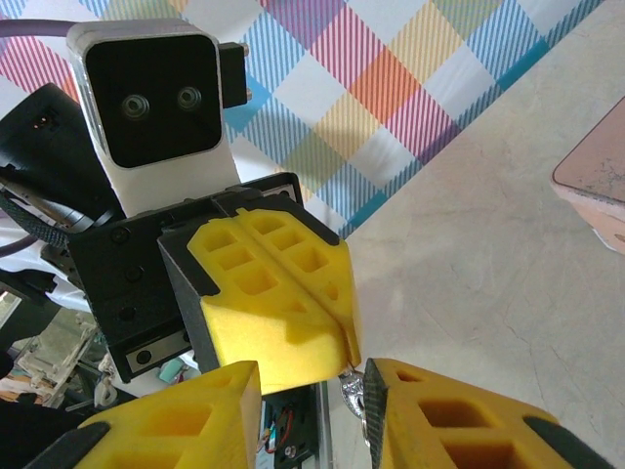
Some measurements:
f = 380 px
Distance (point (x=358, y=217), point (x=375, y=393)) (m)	0.687
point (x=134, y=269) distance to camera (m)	0.140
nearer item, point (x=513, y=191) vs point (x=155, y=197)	point (x=155, y=197)
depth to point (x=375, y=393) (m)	0.080
